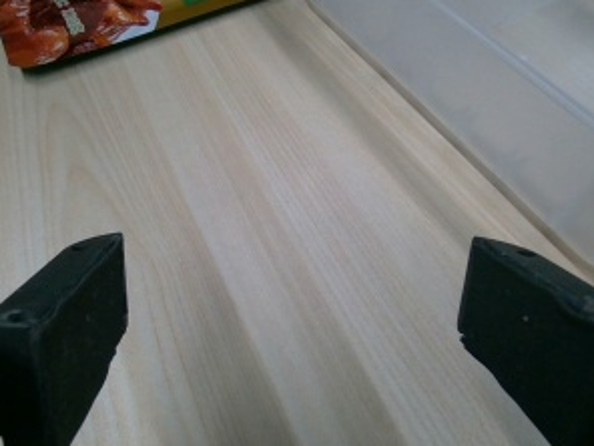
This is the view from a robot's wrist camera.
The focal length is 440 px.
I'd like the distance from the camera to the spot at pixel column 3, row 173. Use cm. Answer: The depth is 17.1 cm.
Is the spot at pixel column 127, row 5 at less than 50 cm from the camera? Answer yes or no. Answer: Yes
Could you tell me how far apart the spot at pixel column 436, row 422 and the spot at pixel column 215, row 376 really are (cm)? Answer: I get 6.6 cm.
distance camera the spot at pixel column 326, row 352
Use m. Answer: The spot at pixel column 326, row 352 sits about 0.139 m away.
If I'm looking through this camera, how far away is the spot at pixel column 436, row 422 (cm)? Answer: That's 12.9 cm.
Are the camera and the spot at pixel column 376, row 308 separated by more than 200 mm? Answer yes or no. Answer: No
